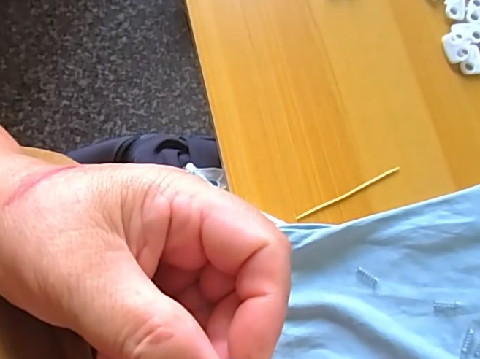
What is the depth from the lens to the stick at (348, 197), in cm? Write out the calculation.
Edge pixels: (296, 220), (400, 168)
Real size parallel to the image plane ≈ 6.1 cm
Size in the image = √((400 − 296)² + (220 − 168)²) = 116 px
Focal length ≈ 460 px
Distance = focal length × real size ÷ size in the image = 460 × 6.1 ÷ 116 = 24.2 cm
